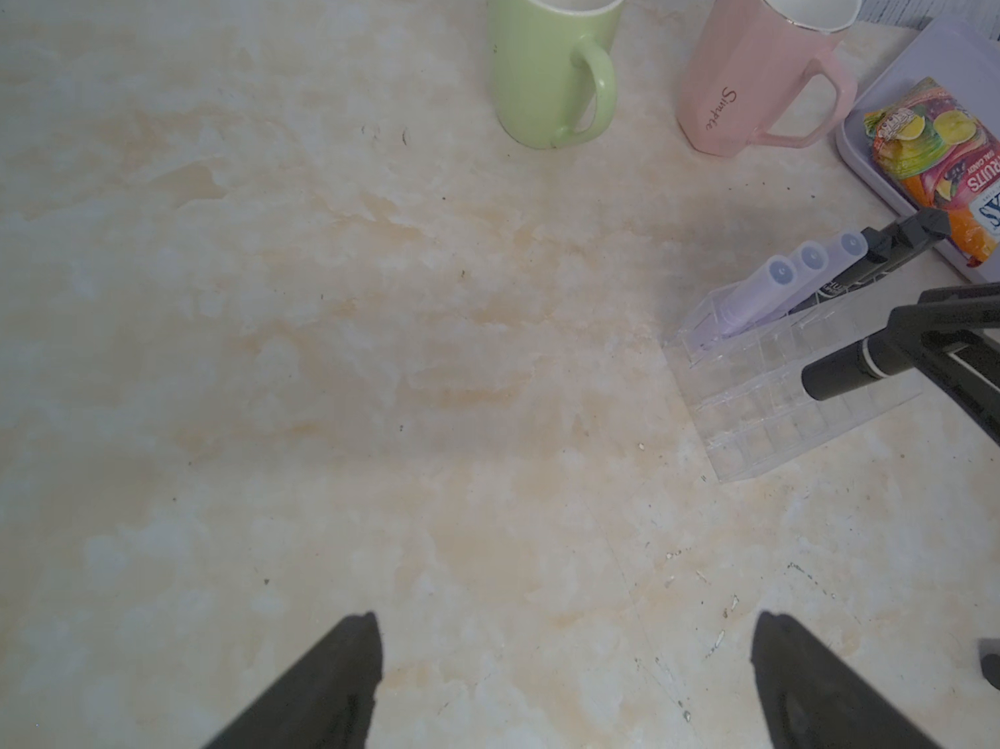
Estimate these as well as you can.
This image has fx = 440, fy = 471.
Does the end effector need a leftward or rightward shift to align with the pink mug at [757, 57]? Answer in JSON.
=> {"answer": "right"}
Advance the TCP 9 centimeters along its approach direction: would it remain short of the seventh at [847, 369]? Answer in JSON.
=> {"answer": true}
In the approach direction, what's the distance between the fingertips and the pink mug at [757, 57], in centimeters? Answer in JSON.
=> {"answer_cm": 26.4}
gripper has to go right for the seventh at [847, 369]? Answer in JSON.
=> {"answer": true}
